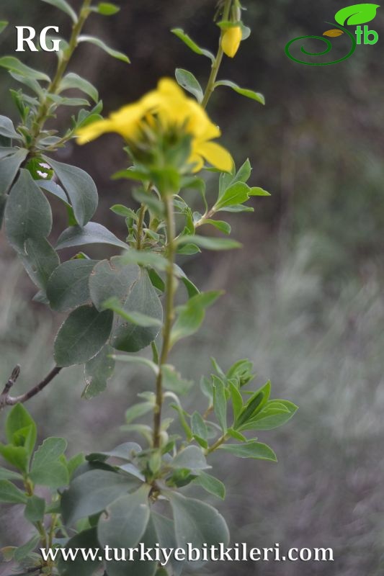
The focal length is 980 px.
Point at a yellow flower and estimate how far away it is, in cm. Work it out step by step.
Pixel: (168, 119)
Opposite edges: (80, 128), (220, 135)
Size in the image = √((220 − 80)² + (135 − 128)²) = 140 px
Real size ≈ 4.4 cm
Distance from the camera = focal length × real size ÷ size in the image = 980 × 4.4 ÷ 140 = 30.8 cm
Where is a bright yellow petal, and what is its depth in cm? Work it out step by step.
Pixel: (215, 155)
Opposite edges: (198, 144), (232, 166)
Size in the image = √((232 − 198)² + (166 − 144)²) = 40 px
Real size ≈ 1.4 cm
Distance from the camera = focal length × real size ÷ size in the image = 980 × 1.4 ÷ 40 = 34.3 cm
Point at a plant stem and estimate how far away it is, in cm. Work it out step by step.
Pixel: (166, 317)
Opposite edges: (158, 447), (171, 194)
Size in the image = √((171 − 158)² + (447 − 194)²) = 253 px
Real size ≈ 8.2 cm
Distance from the camera = focal length × real size ÷ size in the image = 980 × 8.2 ÷ 253 = 31.8 cm
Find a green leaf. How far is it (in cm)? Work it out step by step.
Pixel: (27, 212)
Opposite edges: (24, 253), (27, 171)
Size in the image = √((27 − 24)² + (253 − 171)²) = 82 px
Real size ≈ 3.3 cm
Distance from the camera = focal length × real size ÷ size in the image = 980 × 3.3 ÷ 82 = 39.4 cm
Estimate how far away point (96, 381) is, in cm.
42.7
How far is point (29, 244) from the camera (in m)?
0.404
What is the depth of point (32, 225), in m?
0.401
